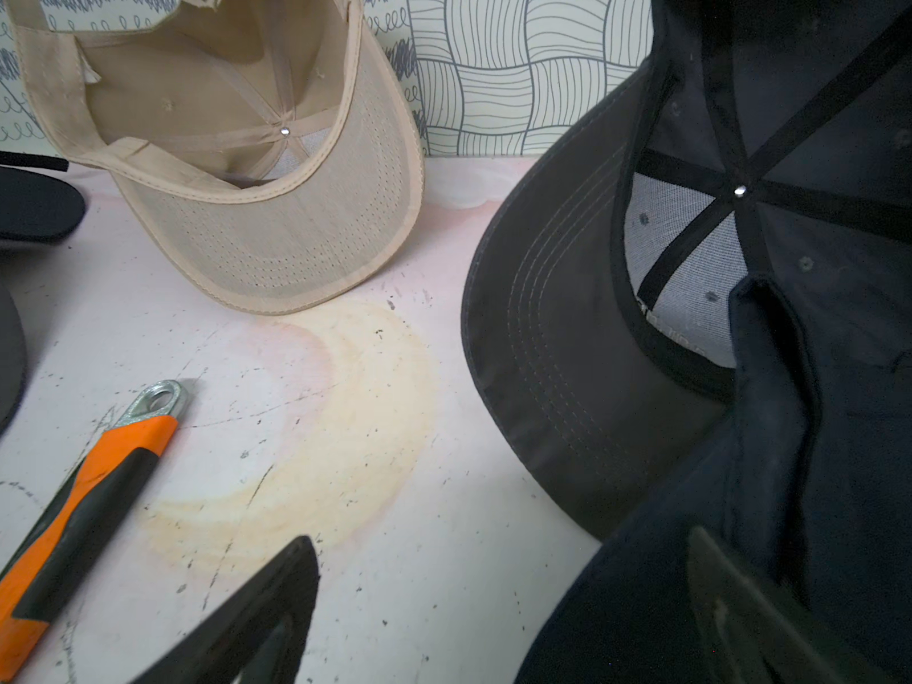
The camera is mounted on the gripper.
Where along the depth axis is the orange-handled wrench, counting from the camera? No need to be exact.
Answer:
0.15 m.
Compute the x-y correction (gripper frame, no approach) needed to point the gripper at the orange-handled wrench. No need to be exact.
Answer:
Left by 0.17 m, down by 0.05 m.
